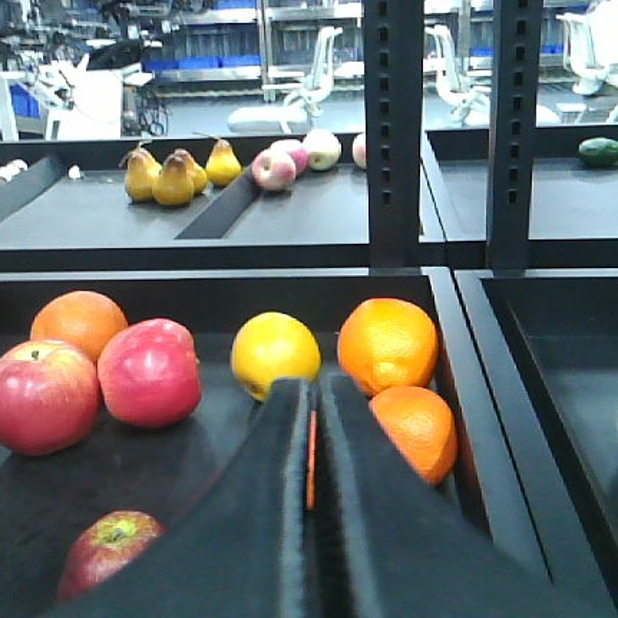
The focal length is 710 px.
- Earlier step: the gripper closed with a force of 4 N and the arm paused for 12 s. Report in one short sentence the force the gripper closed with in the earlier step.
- The gripper closed with a force of 4 N.
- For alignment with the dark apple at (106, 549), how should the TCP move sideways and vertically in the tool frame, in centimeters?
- You'd go 11.0 cm to the left and 22.1 cm down.
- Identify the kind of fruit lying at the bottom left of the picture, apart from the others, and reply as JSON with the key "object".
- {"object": "apple"}
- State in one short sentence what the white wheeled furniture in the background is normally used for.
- The white chairs are normally used for sitting on.
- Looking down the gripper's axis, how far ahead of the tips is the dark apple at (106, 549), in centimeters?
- The dark apple at (106, 549) is 20.5 cm ahead.
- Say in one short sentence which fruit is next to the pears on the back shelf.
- The apples are next to the pears on the back shelf.
